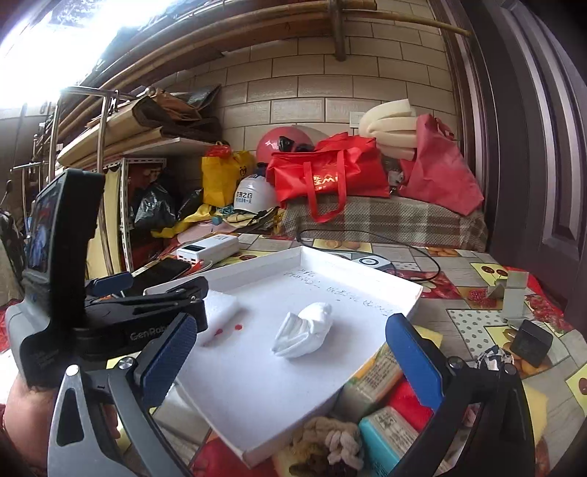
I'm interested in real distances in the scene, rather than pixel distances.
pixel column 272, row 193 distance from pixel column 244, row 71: 76.9 centimeters
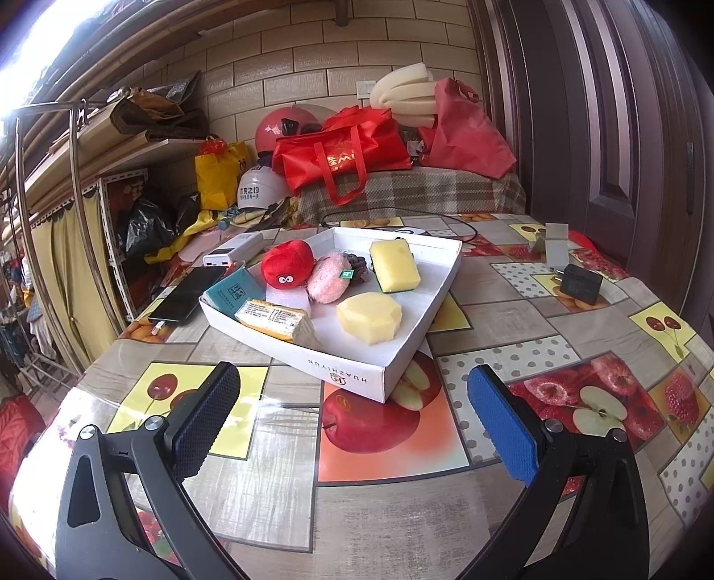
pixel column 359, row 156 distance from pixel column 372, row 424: 69.1 centimeters
